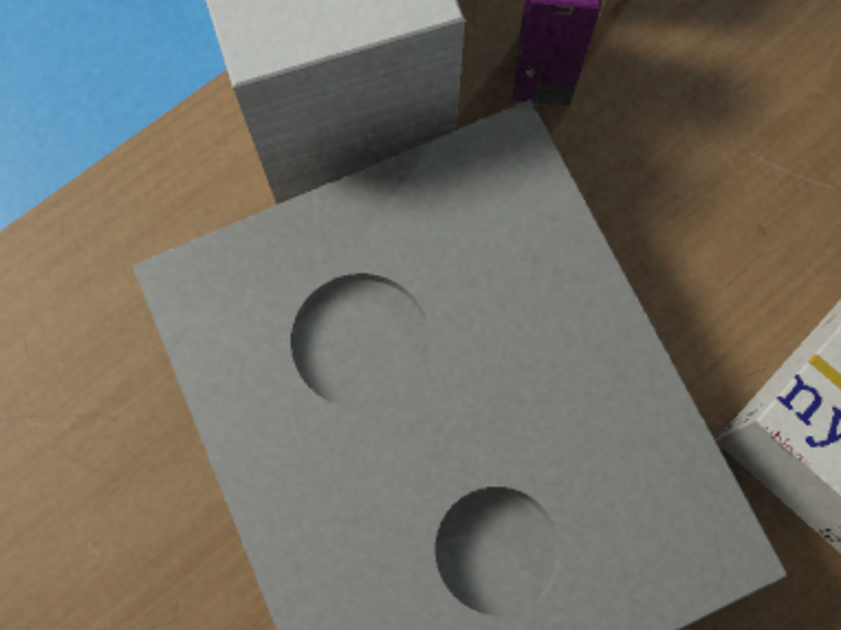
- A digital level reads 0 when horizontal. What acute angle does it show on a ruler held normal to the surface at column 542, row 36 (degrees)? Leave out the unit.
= 0
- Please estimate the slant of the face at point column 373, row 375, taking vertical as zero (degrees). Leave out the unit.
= 90
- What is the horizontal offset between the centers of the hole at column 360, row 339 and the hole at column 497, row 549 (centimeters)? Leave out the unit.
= 7
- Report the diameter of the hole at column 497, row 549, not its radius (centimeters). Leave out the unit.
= 4
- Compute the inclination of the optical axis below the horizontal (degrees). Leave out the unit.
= 74
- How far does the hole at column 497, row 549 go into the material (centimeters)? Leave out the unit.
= 1
